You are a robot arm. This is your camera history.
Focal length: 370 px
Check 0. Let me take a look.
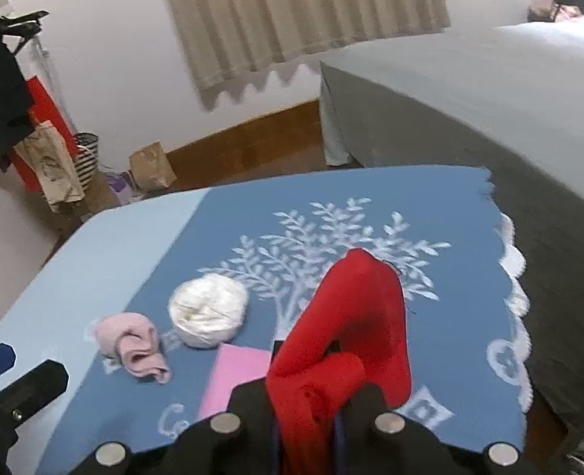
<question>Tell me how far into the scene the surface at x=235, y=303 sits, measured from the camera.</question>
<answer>About 24.3 cm.</answer>
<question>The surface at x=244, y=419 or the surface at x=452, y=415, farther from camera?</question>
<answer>The surface at x=452, y=415.</answer>
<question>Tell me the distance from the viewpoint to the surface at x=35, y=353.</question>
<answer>About 30.9 cm.</answer>
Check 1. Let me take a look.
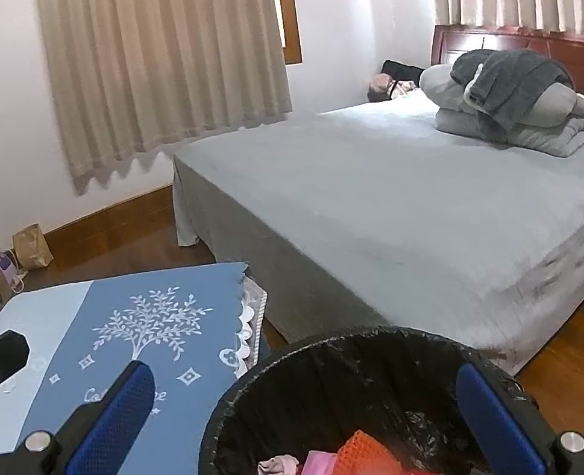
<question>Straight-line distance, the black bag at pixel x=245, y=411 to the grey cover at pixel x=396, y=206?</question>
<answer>About 64.6 cm.</answer>
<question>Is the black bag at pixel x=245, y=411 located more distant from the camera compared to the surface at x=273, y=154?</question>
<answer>No.</answer>
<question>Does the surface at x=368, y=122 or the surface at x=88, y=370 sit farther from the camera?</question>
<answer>The surface at x=368, y=122.</answer>
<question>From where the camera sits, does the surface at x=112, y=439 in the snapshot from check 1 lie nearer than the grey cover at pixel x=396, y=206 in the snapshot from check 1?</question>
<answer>Yes.</answer>
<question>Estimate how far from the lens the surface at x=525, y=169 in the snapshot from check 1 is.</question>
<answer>About 102.7 cm.</answer>
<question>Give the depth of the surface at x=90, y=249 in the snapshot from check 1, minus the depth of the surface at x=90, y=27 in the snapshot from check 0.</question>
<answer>50.3 cm.</answer>
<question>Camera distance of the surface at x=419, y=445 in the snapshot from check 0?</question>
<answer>About 6.4 cm.</answer>
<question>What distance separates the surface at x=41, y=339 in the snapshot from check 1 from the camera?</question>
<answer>About 53.8 cm.</answer>
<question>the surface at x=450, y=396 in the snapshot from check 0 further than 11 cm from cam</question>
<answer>Yes.</answer>
